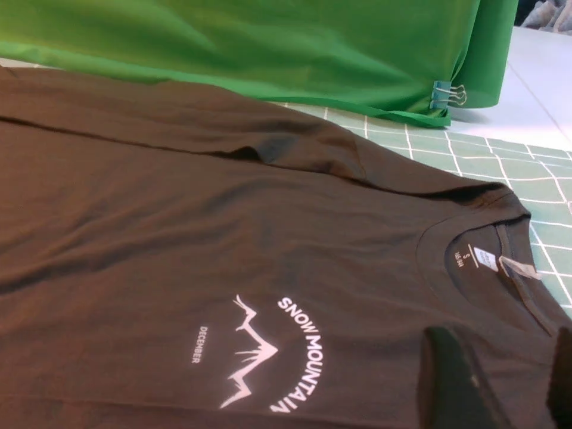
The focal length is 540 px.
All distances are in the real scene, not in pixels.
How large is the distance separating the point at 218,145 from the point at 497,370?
323 mm

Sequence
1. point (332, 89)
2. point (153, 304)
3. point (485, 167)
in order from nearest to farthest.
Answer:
point (153, 304) < point (485, 167) < point (332, 89)

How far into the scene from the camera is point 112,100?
1.912 ft

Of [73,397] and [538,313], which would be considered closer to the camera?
[73,397]

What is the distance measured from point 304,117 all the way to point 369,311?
26.6 centimetres

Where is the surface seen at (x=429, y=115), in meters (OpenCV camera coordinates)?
(0.166, -0.115, 0.620)

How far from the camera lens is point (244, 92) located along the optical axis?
63.9cm

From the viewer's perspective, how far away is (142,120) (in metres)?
0.56

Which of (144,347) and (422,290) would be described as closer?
(144,347)

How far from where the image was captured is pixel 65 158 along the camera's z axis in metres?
0.48

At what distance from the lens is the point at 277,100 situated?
0.64 meters

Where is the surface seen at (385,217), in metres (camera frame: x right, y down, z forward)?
(0.083, 0.002, 0.445)

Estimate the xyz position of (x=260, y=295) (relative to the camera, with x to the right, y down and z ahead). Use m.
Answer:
(-0.016, 0.052, 0.351)

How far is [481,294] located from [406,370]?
0.326ft

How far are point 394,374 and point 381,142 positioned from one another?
31.8cm

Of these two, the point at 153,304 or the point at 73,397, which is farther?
the point at 153,304

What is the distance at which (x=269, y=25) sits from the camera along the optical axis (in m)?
0.62

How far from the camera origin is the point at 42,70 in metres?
0.63

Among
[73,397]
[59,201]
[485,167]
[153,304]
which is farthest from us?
[485,167]

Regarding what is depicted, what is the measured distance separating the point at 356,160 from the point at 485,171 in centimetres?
13.7

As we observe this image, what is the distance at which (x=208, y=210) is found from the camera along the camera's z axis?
0.43 metres

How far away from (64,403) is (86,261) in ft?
0.38

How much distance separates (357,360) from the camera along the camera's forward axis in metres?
0.31
